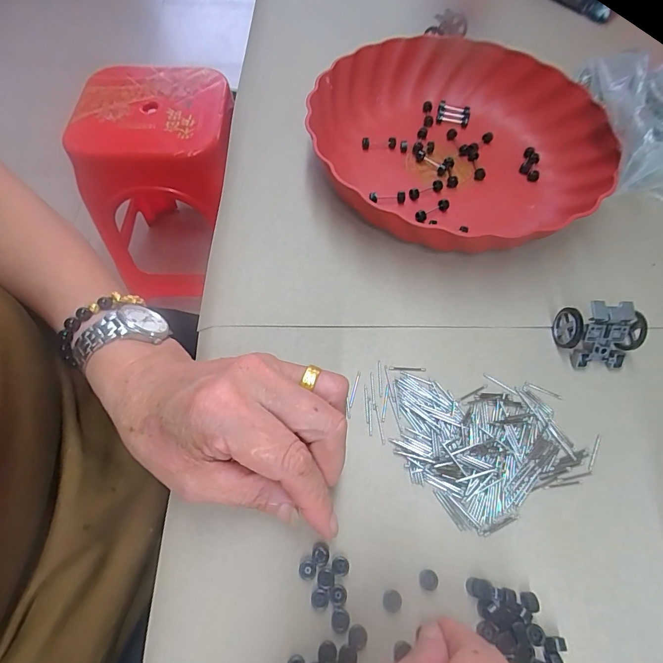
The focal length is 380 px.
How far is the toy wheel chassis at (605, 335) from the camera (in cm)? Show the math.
Edge pixels: (551, 334), (647, 334)
Real size ~ 6.5 cm
Apparent size = 647 - 551 = 96 px
Distance from the camera = focal length * real size / apparent size = 380 * 6.5 / 96 = 25.7 cm
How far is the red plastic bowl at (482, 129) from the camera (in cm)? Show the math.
Edge pixels: (312, 143), (619, 143)
Real size ~ 27.0 cm
Apparent size = 619 - 312 = 307 px
Distance from the camera = focal length * real size / apparent size = 380 * 27.0 / 307 = 33.4 cm
